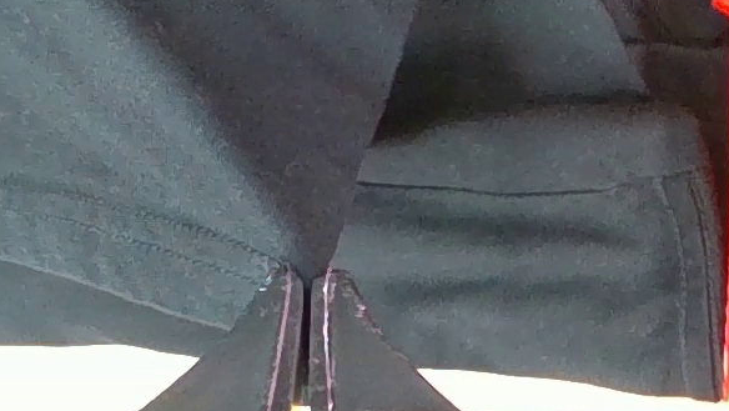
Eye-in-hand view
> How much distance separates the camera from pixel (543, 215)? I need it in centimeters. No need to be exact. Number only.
21
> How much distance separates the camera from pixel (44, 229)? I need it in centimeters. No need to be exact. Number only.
22
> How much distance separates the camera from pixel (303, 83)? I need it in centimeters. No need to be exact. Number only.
21
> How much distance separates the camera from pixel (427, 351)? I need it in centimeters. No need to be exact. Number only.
24
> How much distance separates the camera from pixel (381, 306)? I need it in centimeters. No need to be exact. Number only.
24
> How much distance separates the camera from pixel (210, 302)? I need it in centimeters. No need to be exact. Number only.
22
